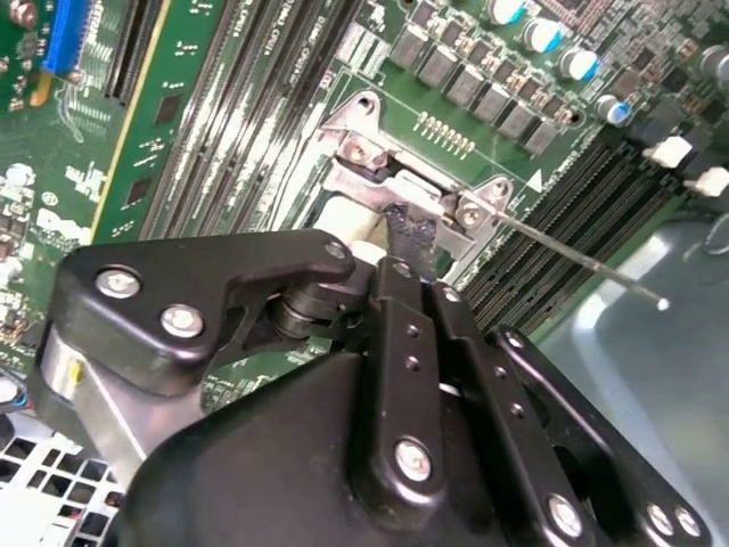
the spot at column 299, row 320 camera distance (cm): 11.1
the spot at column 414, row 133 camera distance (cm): 15.0
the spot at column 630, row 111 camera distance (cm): 14.4
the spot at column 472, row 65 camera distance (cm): 13.8
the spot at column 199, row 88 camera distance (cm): 13.8
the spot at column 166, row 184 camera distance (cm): 15.5
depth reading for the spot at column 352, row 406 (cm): 7.6
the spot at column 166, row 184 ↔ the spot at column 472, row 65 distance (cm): 10.8
